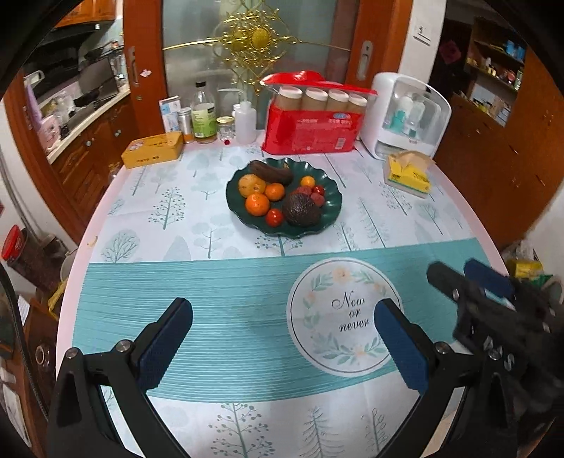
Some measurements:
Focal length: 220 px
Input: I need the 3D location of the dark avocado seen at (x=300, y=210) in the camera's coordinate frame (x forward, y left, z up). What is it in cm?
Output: 36.8, -3.4, 4.8
